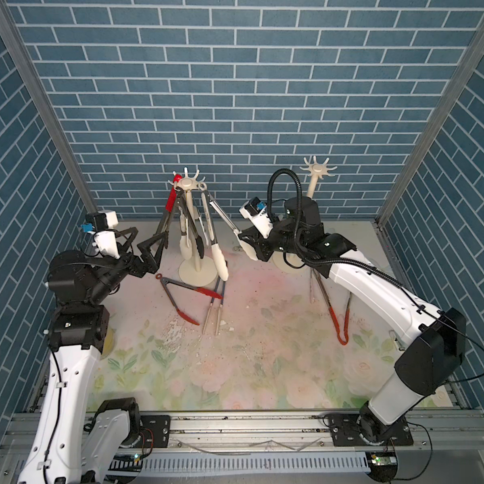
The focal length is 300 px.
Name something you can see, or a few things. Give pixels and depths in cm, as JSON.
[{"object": "red tip grey tongs", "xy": [209, 293], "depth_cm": 100.2}]
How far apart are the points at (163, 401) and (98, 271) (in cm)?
45.3
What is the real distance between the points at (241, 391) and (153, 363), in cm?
26.5
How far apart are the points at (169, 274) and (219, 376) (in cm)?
39.4
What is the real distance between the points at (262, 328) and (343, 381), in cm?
26.8
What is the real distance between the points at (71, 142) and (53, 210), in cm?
23.9
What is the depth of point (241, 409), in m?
0.788
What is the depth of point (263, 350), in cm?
88.8
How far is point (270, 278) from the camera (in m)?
1.059
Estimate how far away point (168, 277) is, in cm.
105.5
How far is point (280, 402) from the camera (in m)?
0.797
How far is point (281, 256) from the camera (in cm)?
71.0
